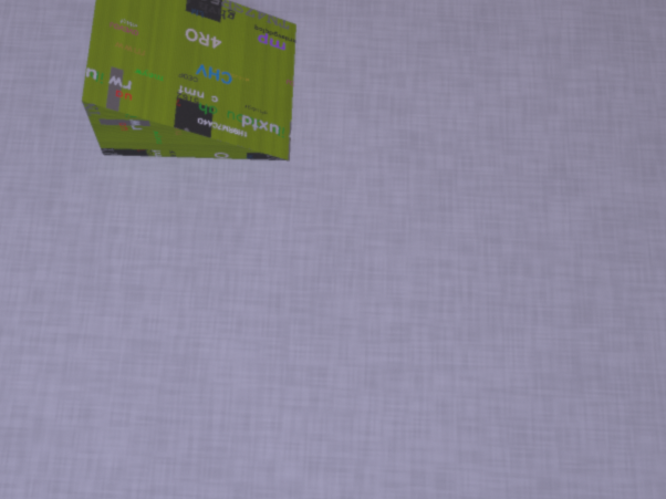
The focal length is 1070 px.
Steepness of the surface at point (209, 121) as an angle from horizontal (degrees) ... 30 degrees
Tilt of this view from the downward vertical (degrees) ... 23 degrees
